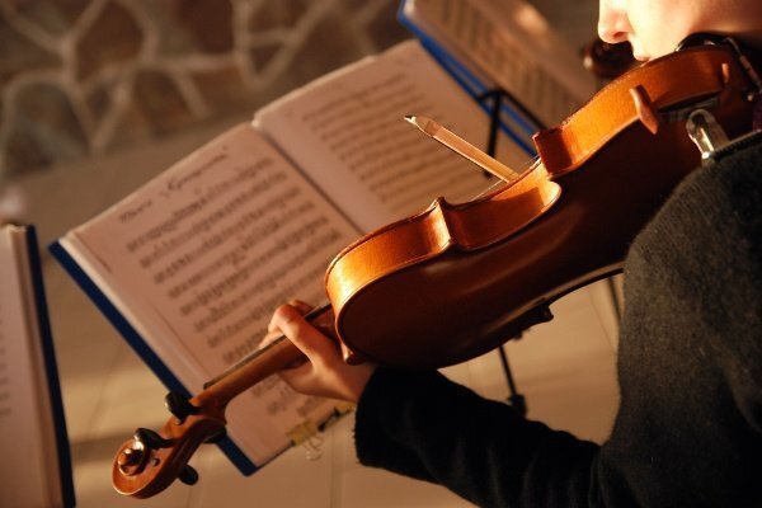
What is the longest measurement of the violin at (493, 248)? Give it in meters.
0.574m
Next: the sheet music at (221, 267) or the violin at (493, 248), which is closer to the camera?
the violin
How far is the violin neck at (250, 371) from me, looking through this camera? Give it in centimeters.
94.4cm
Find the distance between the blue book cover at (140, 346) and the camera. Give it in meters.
1.012m
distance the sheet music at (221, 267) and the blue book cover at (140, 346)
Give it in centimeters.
10.6cm
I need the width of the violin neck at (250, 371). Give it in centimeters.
2.1cm
